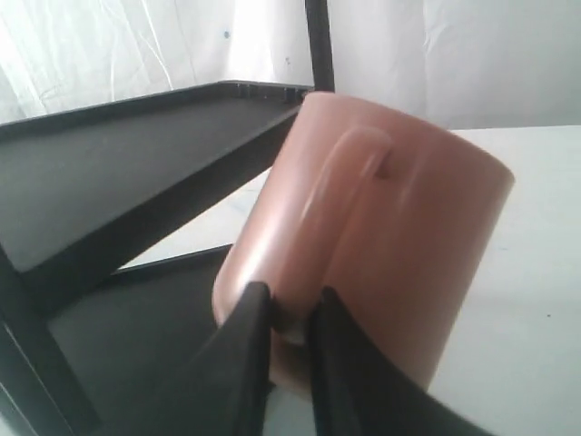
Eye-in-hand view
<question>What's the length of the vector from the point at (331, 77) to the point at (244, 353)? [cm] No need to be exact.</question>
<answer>25</answer>
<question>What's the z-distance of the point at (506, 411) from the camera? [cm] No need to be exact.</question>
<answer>29</answer>
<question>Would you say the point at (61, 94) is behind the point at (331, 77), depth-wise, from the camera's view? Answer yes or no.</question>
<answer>Yes.</answer>
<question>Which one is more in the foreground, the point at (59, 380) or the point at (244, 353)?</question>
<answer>point at (244, 353)</answer>
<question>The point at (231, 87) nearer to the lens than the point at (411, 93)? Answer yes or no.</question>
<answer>Yes.</answer>
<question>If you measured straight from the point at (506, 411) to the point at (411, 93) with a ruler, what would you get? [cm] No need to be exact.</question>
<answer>57</answer>
